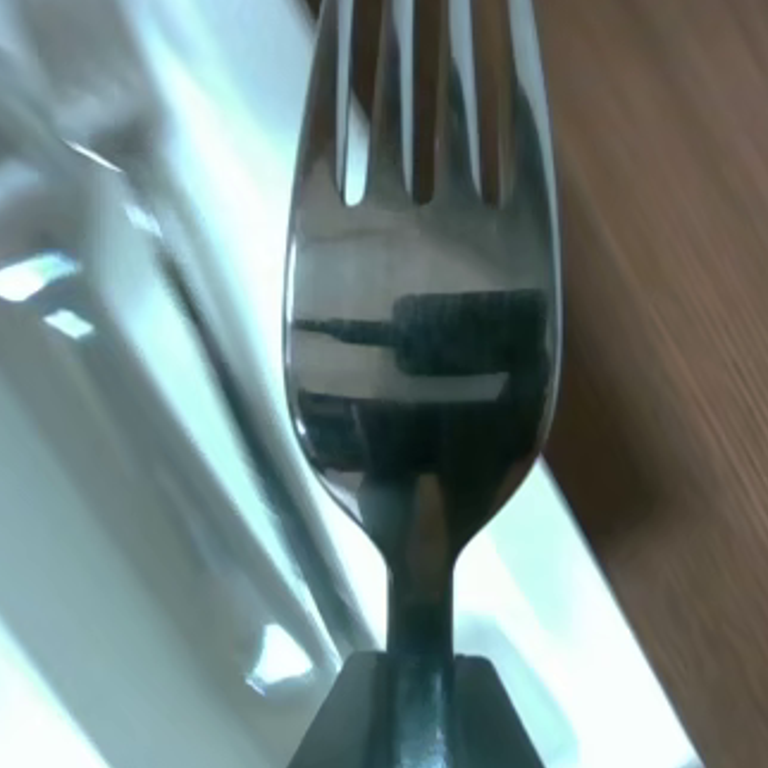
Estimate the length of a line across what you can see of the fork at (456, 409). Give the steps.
Actual size ≈ 2.6 cm
Opposite edges: (289, 409), (549, 409)
Size in pixels = 549 - 289 = 260 px
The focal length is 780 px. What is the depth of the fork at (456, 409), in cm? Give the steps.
Distance = focal length · actual size / size in pixels = 780 · 2.6 / 260 = 7.8 cm
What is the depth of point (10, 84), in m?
0.187
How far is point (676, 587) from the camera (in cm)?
23.1
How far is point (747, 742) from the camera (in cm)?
24.3
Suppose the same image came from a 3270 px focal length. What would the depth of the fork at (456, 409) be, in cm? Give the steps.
Distance = focal length · actual size / size in pixels = 3270 · 2.6 / 260 = 32.7 cm
